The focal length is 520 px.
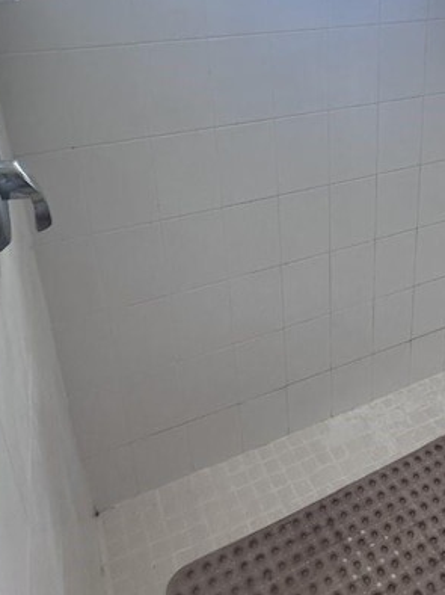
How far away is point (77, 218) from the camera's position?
1.31m

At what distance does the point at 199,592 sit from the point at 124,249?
2.87ft

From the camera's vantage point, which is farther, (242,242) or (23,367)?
(242,242)

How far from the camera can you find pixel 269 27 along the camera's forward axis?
1193mm

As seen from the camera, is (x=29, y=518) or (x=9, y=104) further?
(x=9, y=104)

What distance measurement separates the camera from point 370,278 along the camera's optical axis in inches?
67.1

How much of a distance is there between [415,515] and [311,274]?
73 centimetres

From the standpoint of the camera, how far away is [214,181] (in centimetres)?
137

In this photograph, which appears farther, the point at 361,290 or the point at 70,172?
the point at 361,290

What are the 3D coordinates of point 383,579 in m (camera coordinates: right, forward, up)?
(0.42, 1.47, -0.68)

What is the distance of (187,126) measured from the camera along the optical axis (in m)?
1.27

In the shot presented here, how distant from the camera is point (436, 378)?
2.02 metres

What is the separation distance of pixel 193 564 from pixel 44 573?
846mm

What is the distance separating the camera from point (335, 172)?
1463 millimetres

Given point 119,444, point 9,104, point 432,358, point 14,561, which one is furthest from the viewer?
point 432,358

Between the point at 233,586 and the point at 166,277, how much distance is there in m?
0.79

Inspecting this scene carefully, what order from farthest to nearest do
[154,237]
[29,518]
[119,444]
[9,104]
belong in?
[119,444] > [154,237] > [9,104] > [29,518]

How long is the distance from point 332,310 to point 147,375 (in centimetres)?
61

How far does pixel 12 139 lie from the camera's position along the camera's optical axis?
117 centimetres

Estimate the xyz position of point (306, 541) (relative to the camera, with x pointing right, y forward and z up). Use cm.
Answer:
(24, 158, -62)

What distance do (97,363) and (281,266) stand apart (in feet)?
1.88

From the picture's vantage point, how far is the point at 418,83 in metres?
1.39

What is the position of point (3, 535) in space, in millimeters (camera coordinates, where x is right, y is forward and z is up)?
(-213, 618, -222)
